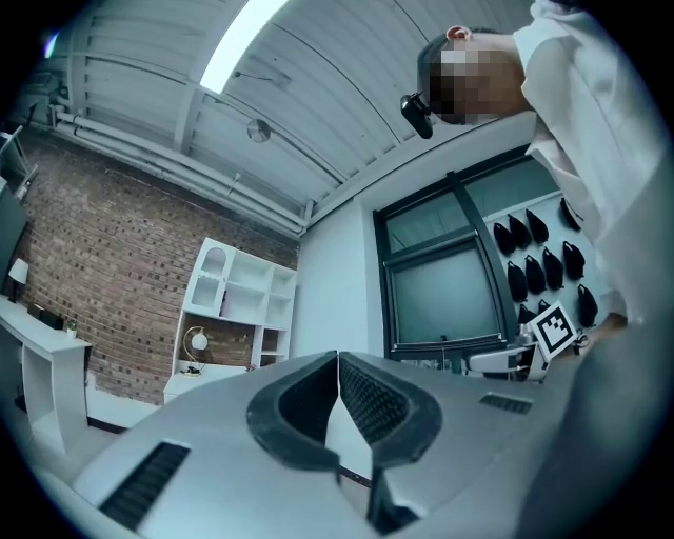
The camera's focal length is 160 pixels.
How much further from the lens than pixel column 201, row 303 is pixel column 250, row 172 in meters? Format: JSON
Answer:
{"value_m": 0.59}
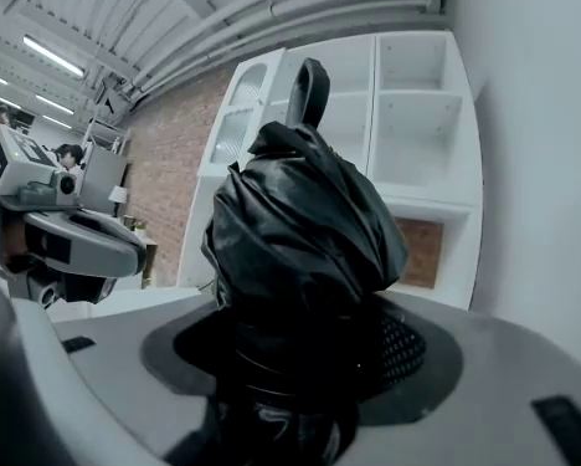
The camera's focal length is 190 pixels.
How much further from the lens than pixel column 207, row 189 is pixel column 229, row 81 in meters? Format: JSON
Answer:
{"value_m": 0.45}
